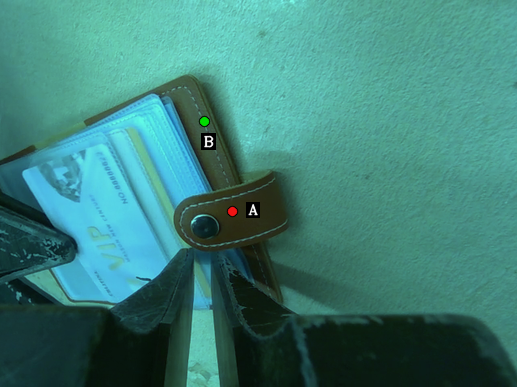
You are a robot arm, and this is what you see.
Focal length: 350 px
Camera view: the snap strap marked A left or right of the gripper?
right

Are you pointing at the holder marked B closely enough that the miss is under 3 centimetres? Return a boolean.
false

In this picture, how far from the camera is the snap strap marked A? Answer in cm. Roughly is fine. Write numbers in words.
twelve centimetres

